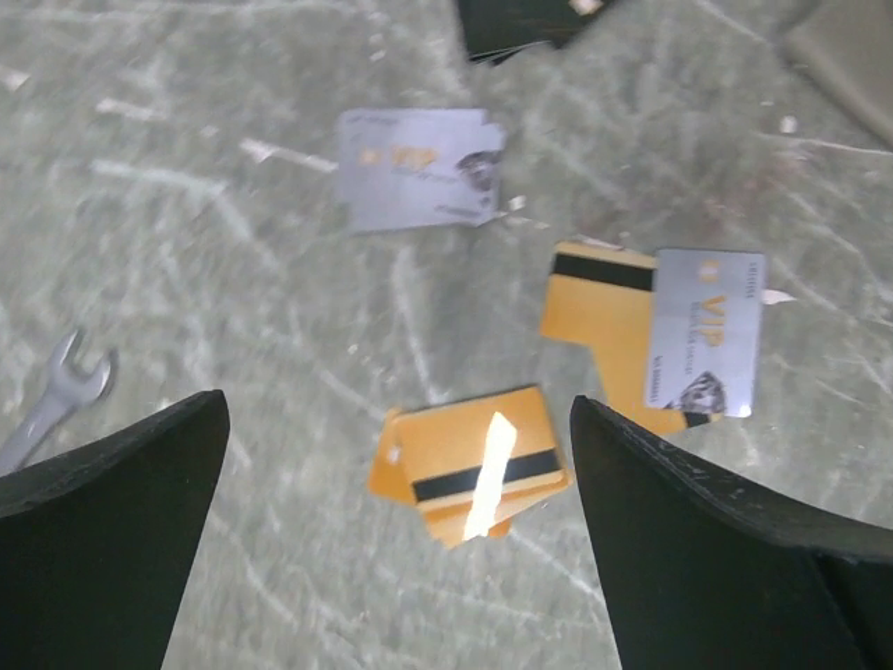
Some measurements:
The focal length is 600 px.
Query: Measure longest side of the silver VIP card at x=708, y=282. Answer in mm.
Result: 85 mm
Query: 30 mm: is the silver VIP card at x=708, y=282 wider than that?
Result: yes
Query: The wrench or the silver VIP card at x=708, y=282: which one is nearer the camera?
Result: the silver VIP card
